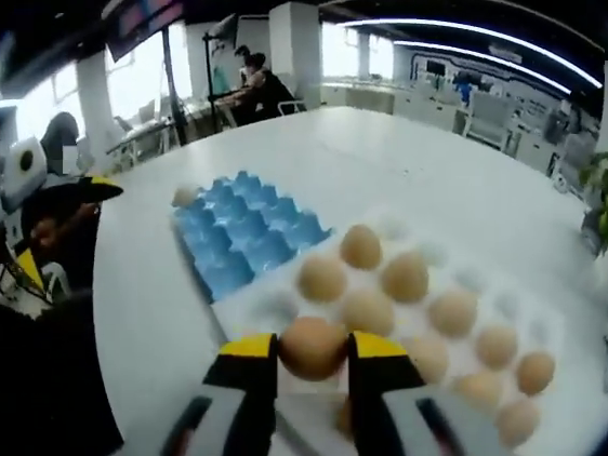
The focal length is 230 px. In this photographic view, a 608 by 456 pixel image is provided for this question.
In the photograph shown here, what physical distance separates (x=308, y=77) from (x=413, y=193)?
461.4 centimetres

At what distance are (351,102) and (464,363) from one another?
3425mm

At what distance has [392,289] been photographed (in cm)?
17.4

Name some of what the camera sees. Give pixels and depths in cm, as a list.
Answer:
- brown egg (314, 348): 10.7 cm
- blue egg tray (243, 231): 26.3 cm
- white tray (269, 305): 17.7 cm

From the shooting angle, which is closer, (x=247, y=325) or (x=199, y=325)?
(x=247, y=325)

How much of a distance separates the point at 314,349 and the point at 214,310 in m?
0.11

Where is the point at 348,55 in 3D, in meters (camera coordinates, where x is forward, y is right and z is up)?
(4.607, 1.121, 4.531)

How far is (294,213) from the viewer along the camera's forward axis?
289 mm

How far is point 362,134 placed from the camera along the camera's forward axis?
650 millimetres

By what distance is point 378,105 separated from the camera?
3000mm

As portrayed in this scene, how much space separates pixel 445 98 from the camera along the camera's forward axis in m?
1.99

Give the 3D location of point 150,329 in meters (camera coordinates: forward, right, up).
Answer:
(0.186, -0.166, -0.108)

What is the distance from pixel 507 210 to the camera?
312mm

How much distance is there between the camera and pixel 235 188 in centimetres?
33.8

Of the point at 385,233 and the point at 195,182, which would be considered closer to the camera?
the point at 385,233

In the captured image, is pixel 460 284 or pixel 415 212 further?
pixel 415 212

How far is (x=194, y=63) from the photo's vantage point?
3211 mm

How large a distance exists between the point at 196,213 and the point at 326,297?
23.6cm
